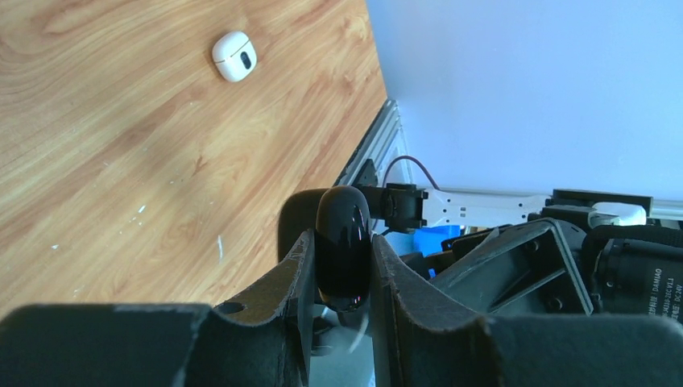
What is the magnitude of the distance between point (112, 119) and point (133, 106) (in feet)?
0.07

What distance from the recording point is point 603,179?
2.617ft

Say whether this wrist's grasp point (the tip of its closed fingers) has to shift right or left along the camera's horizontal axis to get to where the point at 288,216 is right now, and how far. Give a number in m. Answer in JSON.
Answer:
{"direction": "left", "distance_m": 0.027}

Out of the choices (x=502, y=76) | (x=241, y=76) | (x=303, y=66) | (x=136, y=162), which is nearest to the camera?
(x=136, y=162)

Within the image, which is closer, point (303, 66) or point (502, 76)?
point (303, 66)

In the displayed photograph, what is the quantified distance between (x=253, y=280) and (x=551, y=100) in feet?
2.24

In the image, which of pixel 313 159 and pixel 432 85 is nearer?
pixel 313 159

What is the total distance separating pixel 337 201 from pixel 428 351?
0.09 m

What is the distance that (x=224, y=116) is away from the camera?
39.3 centimetres

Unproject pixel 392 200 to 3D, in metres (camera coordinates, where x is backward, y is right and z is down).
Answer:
(-0.621, 0.080, 0.006)

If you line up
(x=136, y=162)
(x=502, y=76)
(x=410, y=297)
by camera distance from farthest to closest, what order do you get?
(x=502, y=76) → (x=136, y=162) → (x=410, y=297)

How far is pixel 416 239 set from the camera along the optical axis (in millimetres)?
1034

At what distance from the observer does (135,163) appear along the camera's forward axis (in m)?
0.31

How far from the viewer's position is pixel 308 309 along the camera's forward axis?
10.1 centimetres

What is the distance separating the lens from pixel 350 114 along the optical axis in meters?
0.66

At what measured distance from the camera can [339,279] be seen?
13.5cm

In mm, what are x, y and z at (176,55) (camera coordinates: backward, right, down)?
(-335, -166, -137)

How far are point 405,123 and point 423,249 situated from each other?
37.4cm

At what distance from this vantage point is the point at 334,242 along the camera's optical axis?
0.13 m

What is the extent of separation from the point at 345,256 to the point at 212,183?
294 mm

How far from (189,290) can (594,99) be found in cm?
78.9

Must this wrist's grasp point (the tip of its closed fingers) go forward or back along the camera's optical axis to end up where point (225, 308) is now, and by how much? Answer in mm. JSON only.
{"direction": "back", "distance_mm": 79}

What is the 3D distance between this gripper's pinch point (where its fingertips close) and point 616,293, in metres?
0.19

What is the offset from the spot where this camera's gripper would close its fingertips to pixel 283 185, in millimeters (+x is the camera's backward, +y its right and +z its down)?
(-347, -91, -33)

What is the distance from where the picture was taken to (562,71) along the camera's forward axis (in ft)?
2.21

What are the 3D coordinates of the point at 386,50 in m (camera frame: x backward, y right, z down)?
(-0.771, 0.085, -0.325)

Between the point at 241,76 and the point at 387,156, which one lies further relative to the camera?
the point at 387,156
